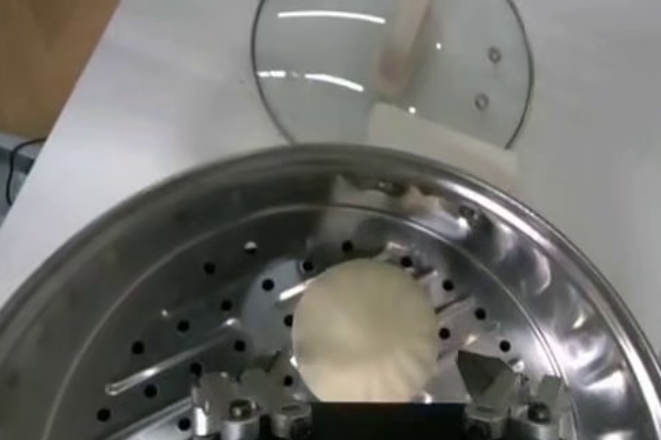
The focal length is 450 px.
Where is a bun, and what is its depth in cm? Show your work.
Pixel: (364, 331)
Opposite edges: (291, 330), (439, 330)
Size in the image = 439 − 291 = 148 px
True size ≈ 7.3 cm
Distance = focal length × true size / size in the image = 450 × 7.3 / 148 = 22.2 cm
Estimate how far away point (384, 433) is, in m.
0.152
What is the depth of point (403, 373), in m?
0.210
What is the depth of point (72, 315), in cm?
20.4
